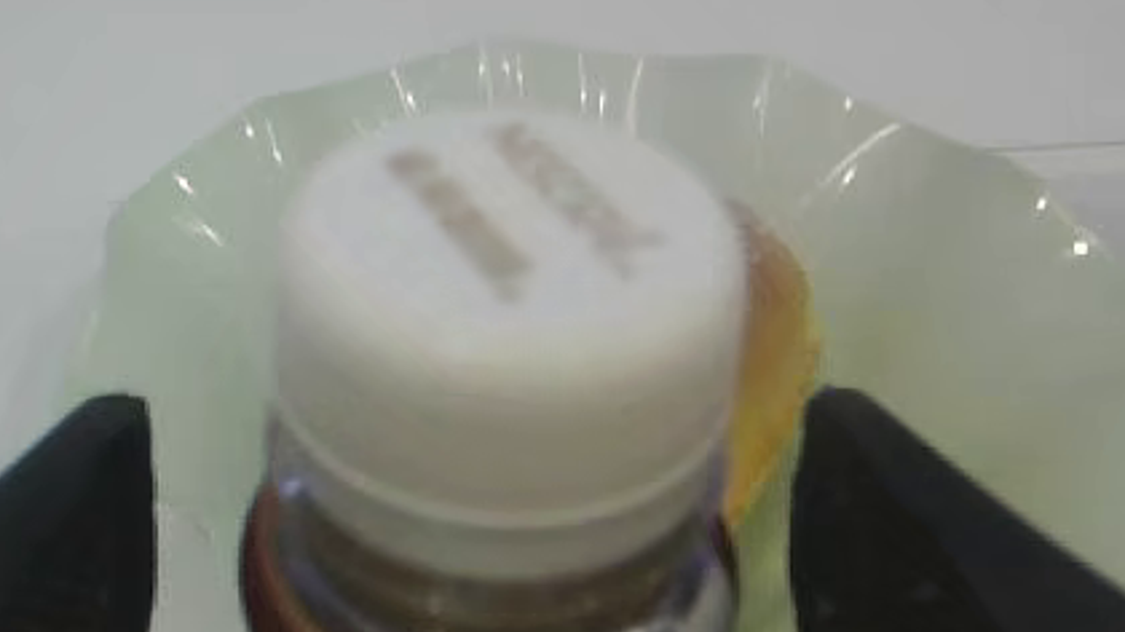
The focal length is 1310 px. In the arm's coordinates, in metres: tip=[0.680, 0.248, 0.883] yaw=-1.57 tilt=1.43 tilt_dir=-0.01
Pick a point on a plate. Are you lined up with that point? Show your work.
Plate: at (976, 309)
Going straight down, the gripper lands at: (475, 485)
Error right in the picture ≈ 0.121 m
Error up in the picture ≈ 0.150 m
Picture right, in the arm's axes = (cos(yaw), sin(yaw)) = (cos(-1.57), sin(-1.57)) = (0.001, -1.000)
Picture up, in the arm's axes = (-sin(yaw), cos(yaw)) = (1.000, 0.001)
Move = error right × picture right + error up × picture up = 0.121 × (0.001, -1.000) + 0.150 × (1.000, 0.001) = (0.150, -0.121) m
Target = tip + move = (0.680, 0.248) + (0.150, -0.121) = (0.830, 0.127) m
Distance to move = √(0.150² + (-0.121)²) = 0.193 m
Lined up (within 0.02 m)? 0.193 ≥ 0.02, so no
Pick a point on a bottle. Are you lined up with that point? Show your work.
Bottle: at (488, 563)
Going straight down, the gripper lands at: (475, 485)
Error right in the picture ≈ -0.001 m
Error up in the picture ≈ -0.030 m
Picture right, in the arm's axes = (cos(yaw), sin(yaw)) = (cos(-1.57), sin(-1.57)) = (0.001, -1.000)
Picture up, in the arm's axes = (-sin(yaw), cos(yaw)) = (1.000, 0.001)
Move = error right × picture right + error up × picture up = -0.001 × (0.001, -1.000) + (-0.030) × (1.000, 0.001) = (-0.030, 0.001) m
Target = tip + move = (0.680, 0.248) + (-0.030, 0.001) = (0.650, 0.249) m
Distance to move = √((-0.030)² + 0.001²) = 0.030 m
Lined up (within 0.02 m)? 0.030 ≥ 0.02, so no
